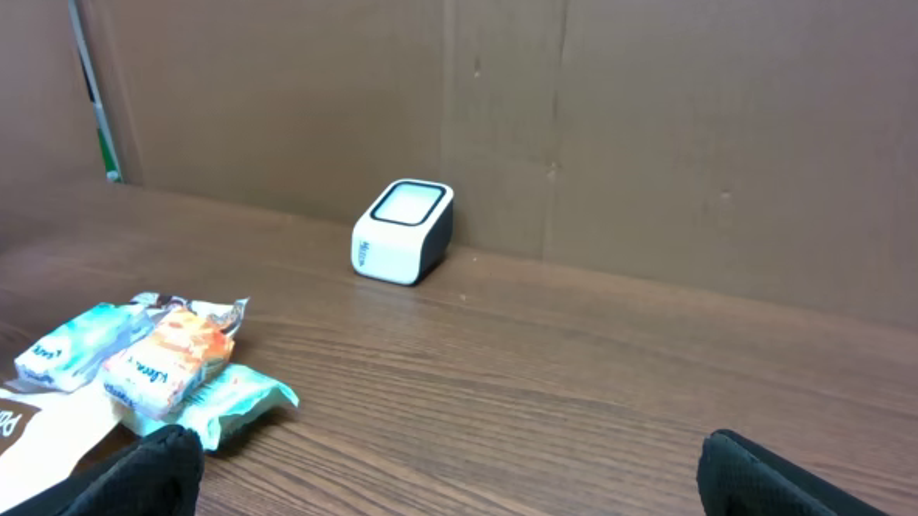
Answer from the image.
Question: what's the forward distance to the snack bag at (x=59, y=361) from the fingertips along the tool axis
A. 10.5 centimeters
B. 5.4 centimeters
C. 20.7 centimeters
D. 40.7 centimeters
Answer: C

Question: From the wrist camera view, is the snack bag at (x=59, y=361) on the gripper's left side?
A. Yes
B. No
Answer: A

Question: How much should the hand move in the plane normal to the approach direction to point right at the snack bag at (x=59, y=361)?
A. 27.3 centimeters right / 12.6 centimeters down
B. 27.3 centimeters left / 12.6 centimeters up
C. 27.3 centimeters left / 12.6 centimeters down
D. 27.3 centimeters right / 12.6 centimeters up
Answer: C

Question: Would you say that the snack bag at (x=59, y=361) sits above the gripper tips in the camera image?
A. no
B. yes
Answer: B

